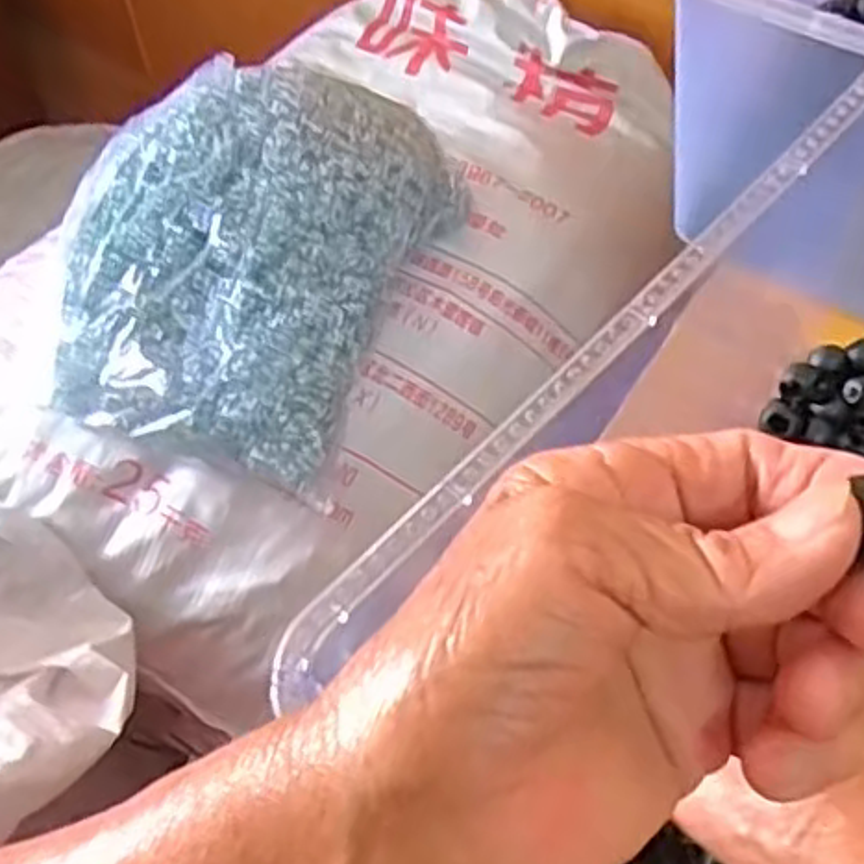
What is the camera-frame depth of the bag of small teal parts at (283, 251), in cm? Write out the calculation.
Opposite edges: (340, 78), (144, 440)
Actual size across the view ≈ 21.3 cm
Apparent size = √((340 − 144)² + (440 − 78)²) = 412 px
Focal length ≈ 1060 px
Distance = focal length × actual size ÷ apparent size = 1060 × 21.3 ÷ 412 = 54.8 cm
